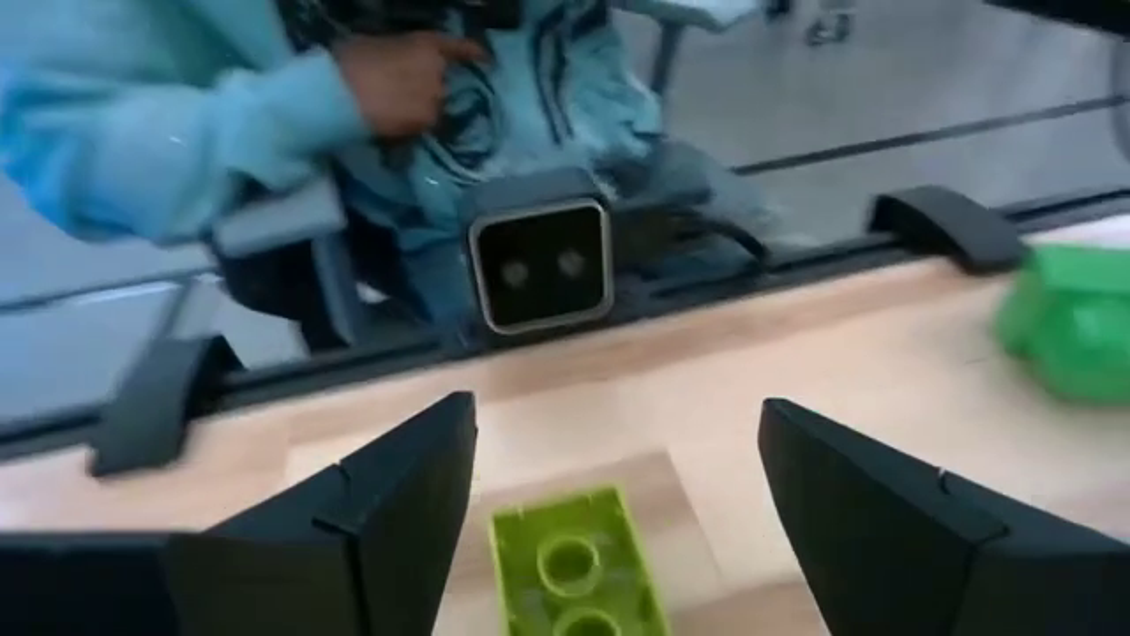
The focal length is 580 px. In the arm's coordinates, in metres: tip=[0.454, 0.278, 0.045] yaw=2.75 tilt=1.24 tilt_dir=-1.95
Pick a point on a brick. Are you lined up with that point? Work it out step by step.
Brick: pixel (569, 569)
Where the gripper would land if it went straight down: (618, 513)
Offset right in the picture ≈ -0.012 m
Offset up in the picture ≈ -0.010 m
Picture right, in the arm's axes = (cos(yaw), sin(yaw)) = (cos(2.75), sin(2.75)) = (-0.924, 0.382)
Picture up, in the arm's axes = (-sin(yaw), cos(yaw)) = (-0.382, -0.924)
Move = offset right × picture right + offset up × picture up = -0.012 × (-0.924, 0.382) + (-0.010) × (-0.382, -0.924) = (0.015, 0.005) m
New position = tip + move = (0.454, 0.278) + (0.015, 0.005) = (0.469, 0.283) m
Length of the move = √(0.015² + 0.005²) = 0.016 m
Lined up (within 0.02 m)? 0.016 < 0.02, so yes
